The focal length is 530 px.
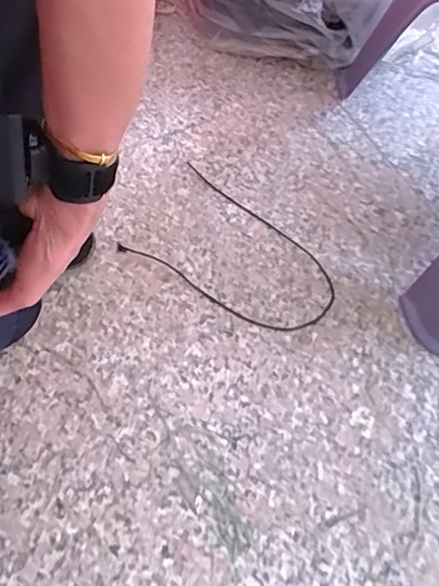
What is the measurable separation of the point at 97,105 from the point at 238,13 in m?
0.501

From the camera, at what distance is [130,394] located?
558 millimetres

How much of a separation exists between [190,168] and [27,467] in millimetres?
373

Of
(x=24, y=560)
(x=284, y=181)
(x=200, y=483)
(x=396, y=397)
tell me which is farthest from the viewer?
(x=284, y=181)

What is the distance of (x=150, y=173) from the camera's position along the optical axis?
0.650 meters

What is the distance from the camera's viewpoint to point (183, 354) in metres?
0.582

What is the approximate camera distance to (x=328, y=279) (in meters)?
0.642

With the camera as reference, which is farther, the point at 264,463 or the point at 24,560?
the point at 264,463

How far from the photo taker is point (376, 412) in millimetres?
600

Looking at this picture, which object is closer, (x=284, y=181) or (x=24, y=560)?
(x=24, y=560)

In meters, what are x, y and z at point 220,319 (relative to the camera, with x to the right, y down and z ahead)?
(-0.004, 0.021, 0.602)

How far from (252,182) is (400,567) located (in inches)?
15.41

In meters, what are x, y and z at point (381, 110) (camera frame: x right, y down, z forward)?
(0.226, -0.260, 0.749)

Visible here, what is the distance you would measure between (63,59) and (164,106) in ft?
1.462

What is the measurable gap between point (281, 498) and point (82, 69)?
43.2 centimetres

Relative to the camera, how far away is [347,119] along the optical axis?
2.406 ft

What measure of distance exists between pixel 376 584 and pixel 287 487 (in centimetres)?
9.3

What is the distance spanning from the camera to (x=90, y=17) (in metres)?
0.235

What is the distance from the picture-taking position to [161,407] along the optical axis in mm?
560

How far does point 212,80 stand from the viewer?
71.7cm

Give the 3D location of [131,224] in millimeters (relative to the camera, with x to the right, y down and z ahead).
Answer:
(-105, -83, 620)

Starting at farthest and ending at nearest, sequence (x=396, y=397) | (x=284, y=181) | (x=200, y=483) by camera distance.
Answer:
(x=284, y=181)
(x=396, y=397)
(x=200, y=483)

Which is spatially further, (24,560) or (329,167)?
(329,167)
